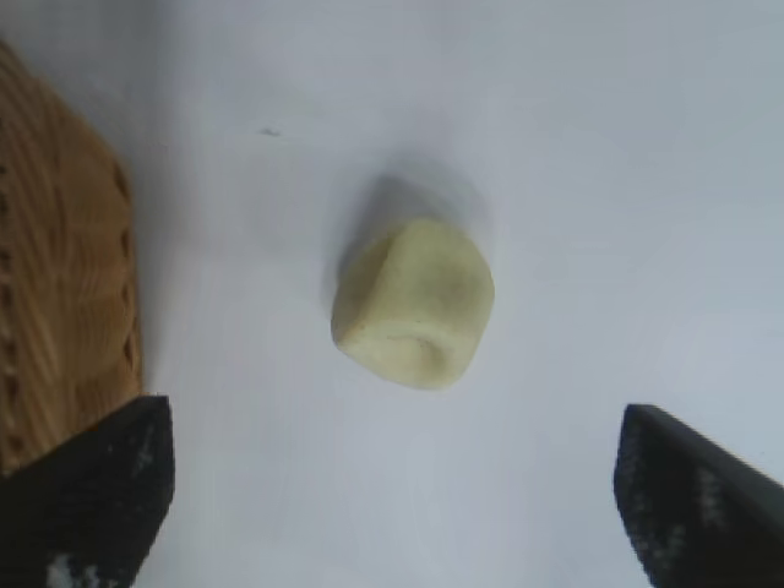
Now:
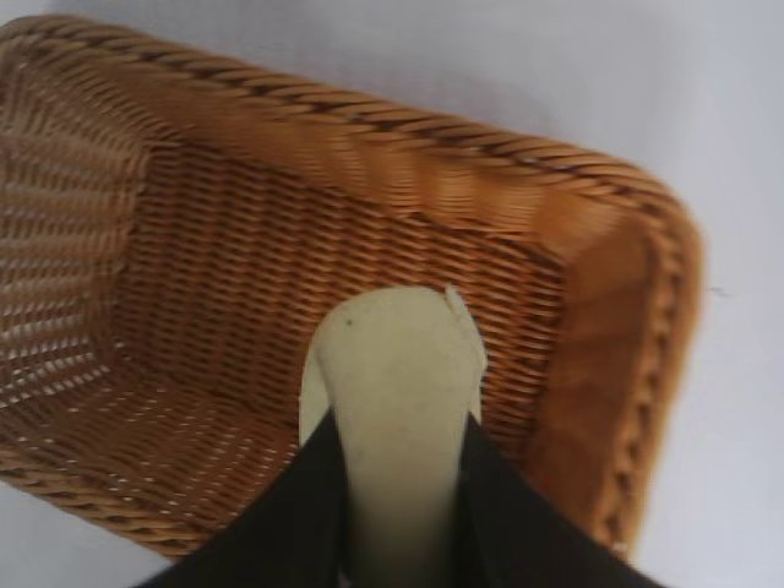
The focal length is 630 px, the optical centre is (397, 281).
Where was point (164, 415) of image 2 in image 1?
out of view
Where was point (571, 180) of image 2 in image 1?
out of view
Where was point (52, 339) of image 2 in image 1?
out of view
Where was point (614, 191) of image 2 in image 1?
out of view
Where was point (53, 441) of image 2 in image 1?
out of view
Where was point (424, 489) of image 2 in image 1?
moved
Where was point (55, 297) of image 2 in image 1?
out of view
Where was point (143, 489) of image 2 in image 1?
out of view
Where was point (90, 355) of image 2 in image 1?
out of view
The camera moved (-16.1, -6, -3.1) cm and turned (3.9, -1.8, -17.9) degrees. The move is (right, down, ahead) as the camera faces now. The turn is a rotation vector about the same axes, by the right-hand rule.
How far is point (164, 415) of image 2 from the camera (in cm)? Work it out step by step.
In image 1: out of view, so can't triangulate
Depth ~ 29.3 cm
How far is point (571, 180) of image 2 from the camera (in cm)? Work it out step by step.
In image 1: out of view, so can't triangulate
Depth ~ 20.0 cm
